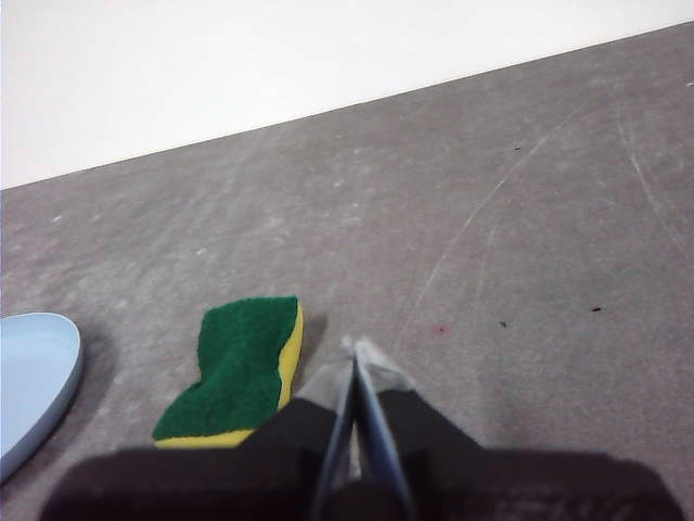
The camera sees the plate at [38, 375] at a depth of 14 inches.
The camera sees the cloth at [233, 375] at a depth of 11 inches.
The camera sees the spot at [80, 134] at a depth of 32 inches.
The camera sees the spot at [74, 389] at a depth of 13 inches.
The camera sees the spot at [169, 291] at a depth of 17 inches.
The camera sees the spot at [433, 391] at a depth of 11 inches.
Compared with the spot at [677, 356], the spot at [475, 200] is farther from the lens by 7 inches.
